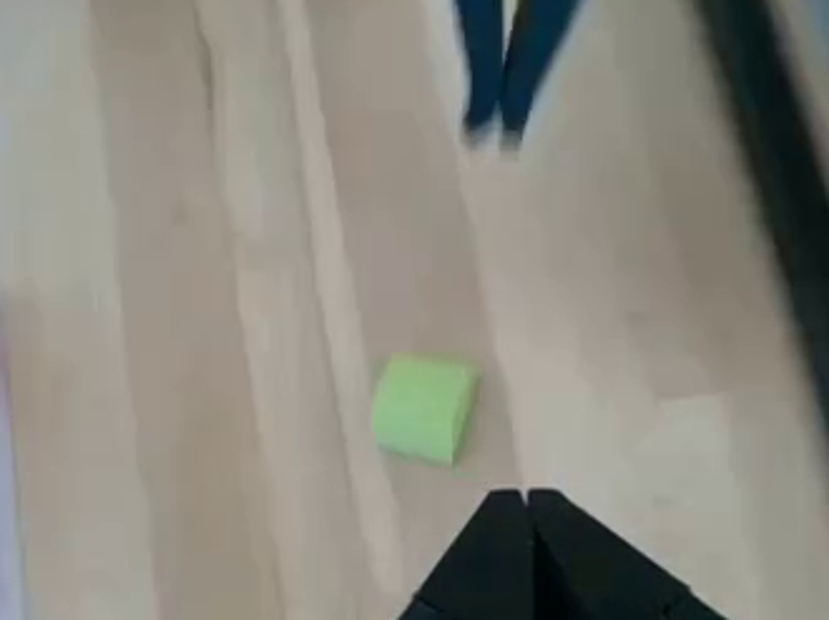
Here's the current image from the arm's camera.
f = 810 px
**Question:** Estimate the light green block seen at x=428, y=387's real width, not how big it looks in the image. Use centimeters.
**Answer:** 3 centimeters

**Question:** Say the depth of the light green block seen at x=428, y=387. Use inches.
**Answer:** 11 inches

